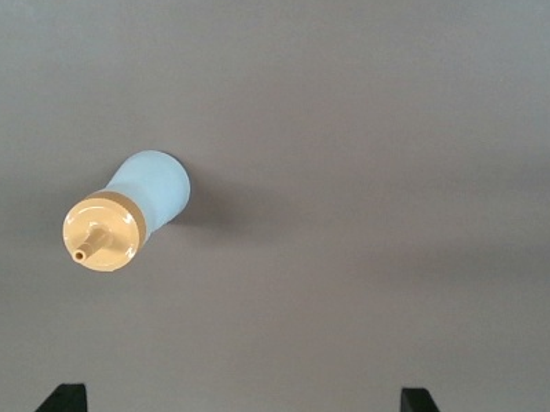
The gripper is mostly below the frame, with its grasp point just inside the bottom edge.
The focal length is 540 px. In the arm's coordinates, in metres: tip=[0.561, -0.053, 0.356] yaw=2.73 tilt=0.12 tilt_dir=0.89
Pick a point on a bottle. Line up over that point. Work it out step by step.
Bottle: at (124, 218)
Spot straight below the gripper: (280, 180)
Error right in the picture ≈ -0.102 m
Error up in the picture ≈ 0.004 m
Picture right, in the arm's axes = (cos(yaw), sin(yaw)) = (cos(2.73), sin(2.73)) = (-0.916, 0.400)
Picture up, in the arm's axes = (-sin(yaw), cos(yaw)) = (-0.400, -0.916)
Move = error right × picture right + error up × picture up = -0.102 × (-0.916, 0.400) + 0.004 × (-0.400, -0.916) = (0.092, -0.044) m
Target = tip + move = (0.561, -0.053) + (0.092, -0.044) = (0.653, -0.097) m
Length of the move = √(0.092² + (-0.044)²) = 0.102 m
Lined up before moving (within 0.02 m)? 0.102 ≥ 0.02, so no
